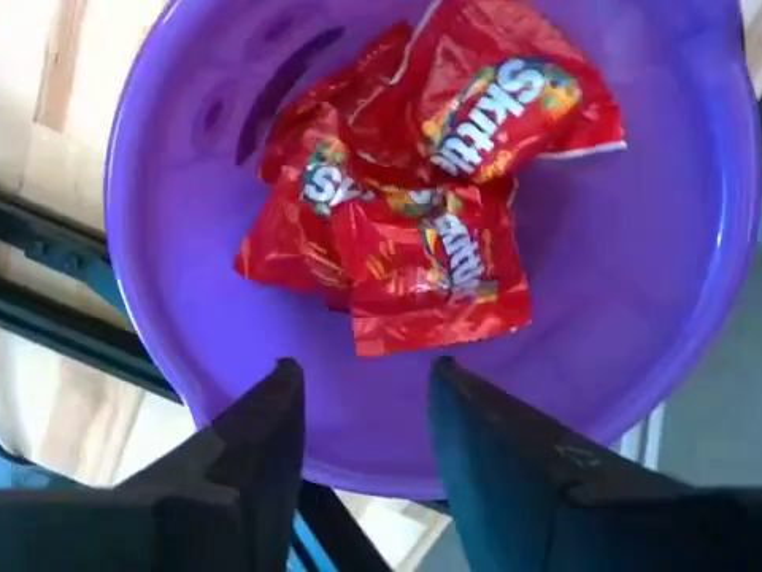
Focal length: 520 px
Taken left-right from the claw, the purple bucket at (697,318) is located eighty-nine millimetres right.
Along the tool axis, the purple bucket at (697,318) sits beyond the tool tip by twenty-eight millimetres.
